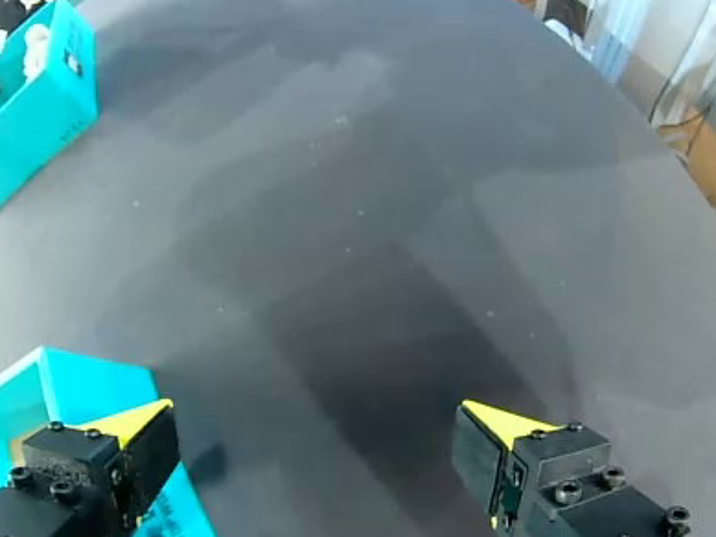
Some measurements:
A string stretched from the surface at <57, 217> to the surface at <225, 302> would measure 320 mm.
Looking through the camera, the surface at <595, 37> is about 632 mm away.
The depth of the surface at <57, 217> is 428 mm.
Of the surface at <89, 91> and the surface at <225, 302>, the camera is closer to the surface at <225, 302>.
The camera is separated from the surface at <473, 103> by 395 mm.
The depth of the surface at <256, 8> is 508 mm.
